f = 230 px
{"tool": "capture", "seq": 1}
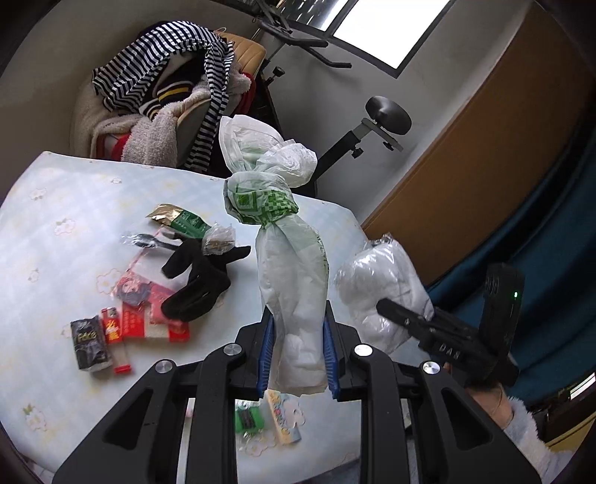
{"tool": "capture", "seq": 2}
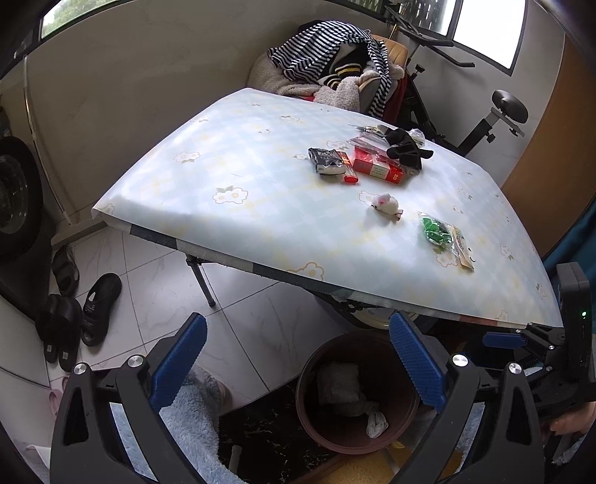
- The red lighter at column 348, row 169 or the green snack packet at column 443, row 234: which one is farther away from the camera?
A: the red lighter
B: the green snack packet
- A
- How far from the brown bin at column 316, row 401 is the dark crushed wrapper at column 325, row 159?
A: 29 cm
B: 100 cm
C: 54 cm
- C
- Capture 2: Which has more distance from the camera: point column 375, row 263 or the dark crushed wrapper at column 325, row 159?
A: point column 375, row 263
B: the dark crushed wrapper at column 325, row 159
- B
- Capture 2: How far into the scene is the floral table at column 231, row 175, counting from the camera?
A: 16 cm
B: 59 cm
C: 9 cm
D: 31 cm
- D
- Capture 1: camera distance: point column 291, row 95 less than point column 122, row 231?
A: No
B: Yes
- A
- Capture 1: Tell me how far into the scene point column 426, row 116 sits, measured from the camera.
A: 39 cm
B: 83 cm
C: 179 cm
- B
